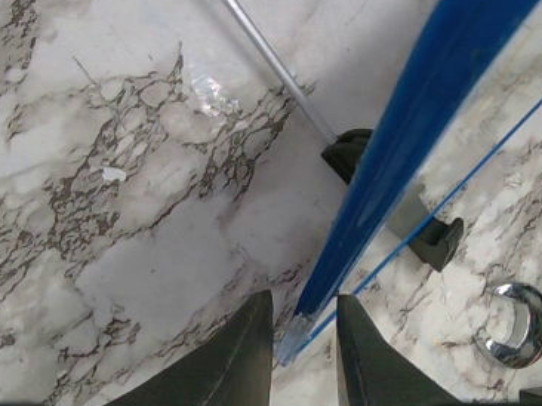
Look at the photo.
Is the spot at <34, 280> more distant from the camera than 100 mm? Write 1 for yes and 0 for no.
1
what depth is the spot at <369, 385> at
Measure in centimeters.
Approximately 8.5 cm.
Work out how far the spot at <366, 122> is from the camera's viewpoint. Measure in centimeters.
It's about 25.9 cm away.
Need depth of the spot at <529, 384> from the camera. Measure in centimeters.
27.8 cm from the camera.
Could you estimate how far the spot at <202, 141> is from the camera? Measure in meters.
I'd say 0.233 m.
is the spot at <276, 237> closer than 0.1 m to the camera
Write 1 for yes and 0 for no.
0
